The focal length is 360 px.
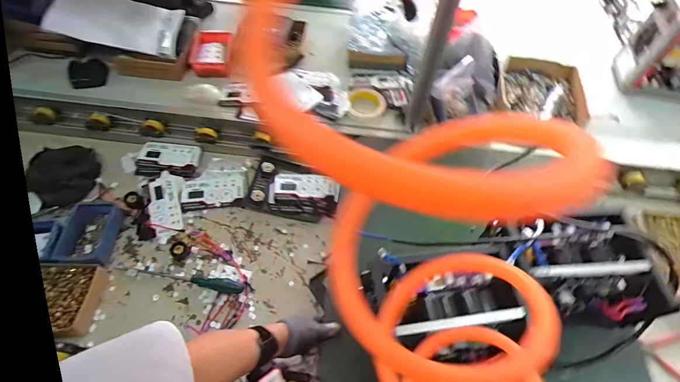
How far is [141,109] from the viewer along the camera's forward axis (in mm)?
885

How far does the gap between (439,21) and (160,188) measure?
0.716 metres

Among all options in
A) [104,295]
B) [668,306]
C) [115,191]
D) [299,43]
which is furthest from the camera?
[299,43]

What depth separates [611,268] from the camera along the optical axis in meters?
0.583

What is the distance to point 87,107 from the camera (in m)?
0.856

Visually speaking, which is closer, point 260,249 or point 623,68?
point 260,249

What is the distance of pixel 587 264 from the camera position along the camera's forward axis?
1.919 ft

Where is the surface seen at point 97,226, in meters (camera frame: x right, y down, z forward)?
(-0.536, 0.078, 0.798)

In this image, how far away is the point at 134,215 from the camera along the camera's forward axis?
832 millimetres

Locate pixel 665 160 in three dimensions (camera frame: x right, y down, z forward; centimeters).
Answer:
(81.5, -7.7, 90.5)

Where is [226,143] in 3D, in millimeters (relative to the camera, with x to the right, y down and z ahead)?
(-291, -120, 923)

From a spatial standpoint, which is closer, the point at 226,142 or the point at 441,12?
the point at 441,12

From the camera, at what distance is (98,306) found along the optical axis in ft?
2.423

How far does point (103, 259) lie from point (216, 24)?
0.751 m

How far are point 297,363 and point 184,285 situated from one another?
0.291 m

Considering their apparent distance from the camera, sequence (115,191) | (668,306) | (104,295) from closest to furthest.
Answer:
(668,306) < (104,295) < (115,191)

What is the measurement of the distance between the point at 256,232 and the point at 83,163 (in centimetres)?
43.7

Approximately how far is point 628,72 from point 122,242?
1369 millimetres

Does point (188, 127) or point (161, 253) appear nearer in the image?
point (161, 253)

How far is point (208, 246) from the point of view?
32.07 inches

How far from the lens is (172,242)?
0.810 m

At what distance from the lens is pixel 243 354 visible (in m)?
0.490

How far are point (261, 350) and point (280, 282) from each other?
0.262m
